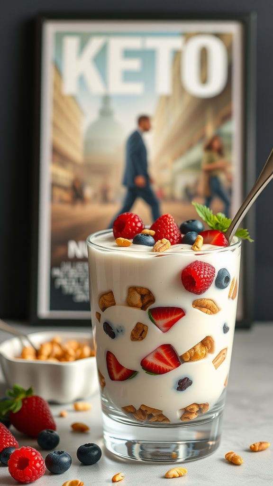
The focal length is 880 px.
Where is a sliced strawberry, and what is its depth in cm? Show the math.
Pixel: (160, 360)
Edge pixels: (142, 367), (177, 354)
Span in pixels = sqrt((177 - 142)^2 + (367 - 354)^2) = 37 px
True span: about 2.0 cm
Distance = focal length * true span / span in pixels = 880 * 2.0 / 37 = 47.6 cm
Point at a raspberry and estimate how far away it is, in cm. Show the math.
Pixel: (197, 276)
Edge pixels: (185, 287), (212, 265)
Span in pixels = sqrt((212 - 185)^2 + (287 - 265)^2) = 35 px
True span: about 1.8 cm
Distance = focal length * true span / span in pixels = 880 * 1.8 / 35 = 45.3 cm
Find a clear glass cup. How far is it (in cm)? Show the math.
Pixel: (162, 344)
Edge pixels: (160, 253), (164, 461)
Span in pixels = sqrt((164 - 160)^2 + (461 - 253)^2) = 208 px
True span: about 11.3 cm
Distance = focal length * true span / span in pixels = 880 * 11.3 / 208 = 47.8 cm
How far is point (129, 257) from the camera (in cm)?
46.9
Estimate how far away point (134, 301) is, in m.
0.469
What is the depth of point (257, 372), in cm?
64.8
